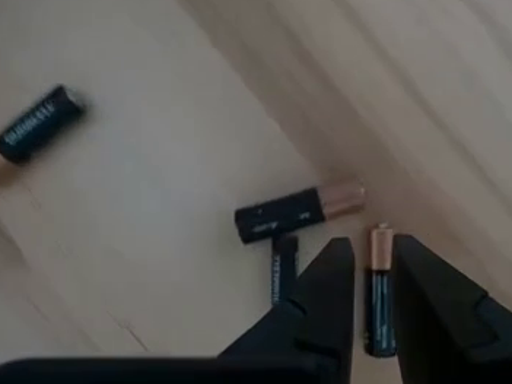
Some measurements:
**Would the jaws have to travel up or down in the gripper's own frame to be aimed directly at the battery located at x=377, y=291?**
down

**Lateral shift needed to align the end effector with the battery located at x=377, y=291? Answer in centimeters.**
right 1.3 cm

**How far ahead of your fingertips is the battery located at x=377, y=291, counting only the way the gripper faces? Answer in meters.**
approx. 0.054 m

